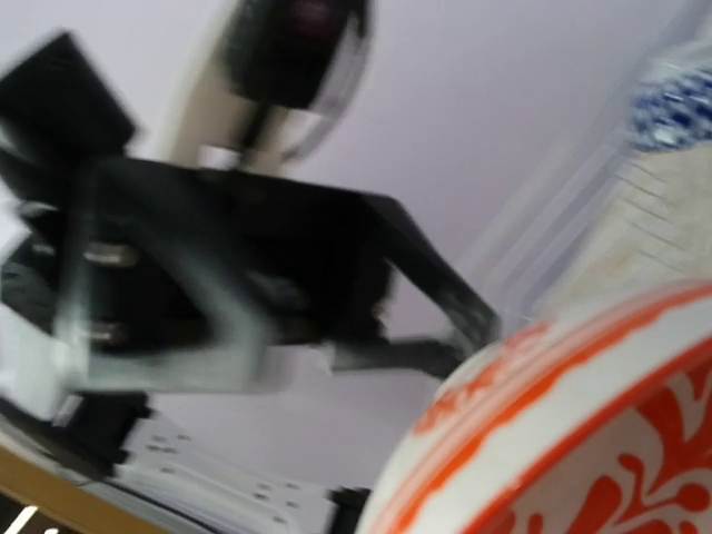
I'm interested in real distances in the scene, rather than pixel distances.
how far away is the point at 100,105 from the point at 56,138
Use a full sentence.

The estimated distance from the point at 100,105 to the point at 56,138 is 2.3 cm.

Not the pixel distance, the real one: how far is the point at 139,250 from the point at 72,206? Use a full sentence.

In the real scene, the point at 139,250 and the point at 72,206 are separated by 10.7 cm, point to point.

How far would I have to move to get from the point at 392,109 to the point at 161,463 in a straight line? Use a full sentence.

Measured point to point, the point at 392,109 and the point at 161,463 are 44.6 cm apart.

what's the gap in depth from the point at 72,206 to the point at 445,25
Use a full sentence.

The difference in camera distance, the point at 445,25 minus the point at 72,206, is 38.5 cm.

